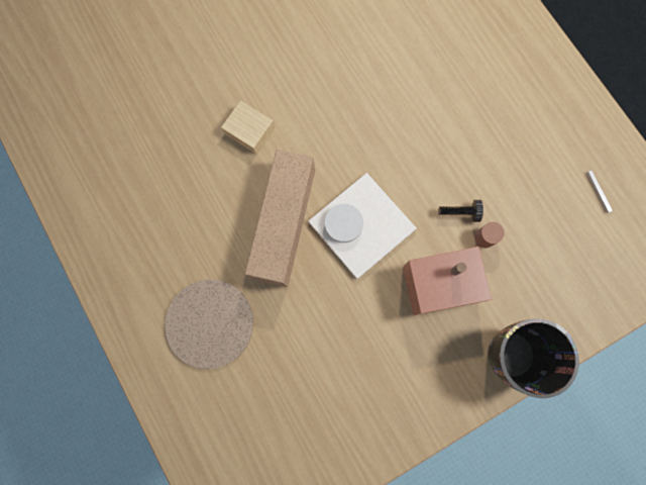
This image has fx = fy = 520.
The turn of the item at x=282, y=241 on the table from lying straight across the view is 77 degrees.
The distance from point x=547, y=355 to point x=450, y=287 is 12cm.
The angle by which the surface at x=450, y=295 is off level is 0 degrees.
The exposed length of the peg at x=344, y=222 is 1cm.
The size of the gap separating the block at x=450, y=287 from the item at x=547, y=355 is 3cm.
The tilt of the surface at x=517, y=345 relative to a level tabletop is 0 degrees.
